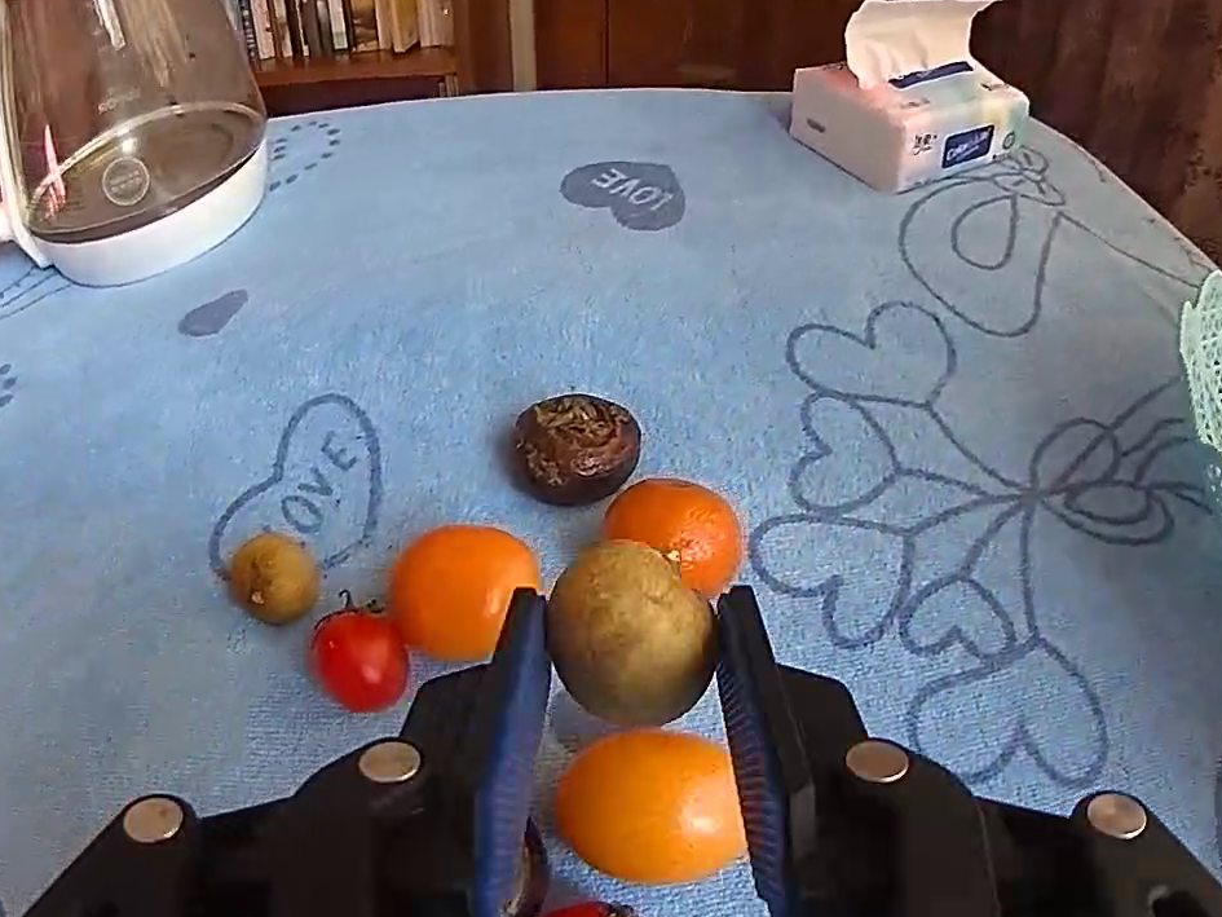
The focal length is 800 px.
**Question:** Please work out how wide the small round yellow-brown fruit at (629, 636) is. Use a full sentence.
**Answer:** The small round yellow-brown fruit at (629, 636) is roughly 2.3cm across.

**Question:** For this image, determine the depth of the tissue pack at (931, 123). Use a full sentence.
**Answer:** The distance between the camera and the tissue pack at (931, 123) comes out to 39.7cm.

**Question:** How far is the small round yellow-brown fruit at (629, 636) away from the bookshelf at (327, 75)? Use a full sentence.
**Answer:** From the small round yellow-brown fruit at (629, 636) to the bookshelf at (327, 75) it is 128.6cm.

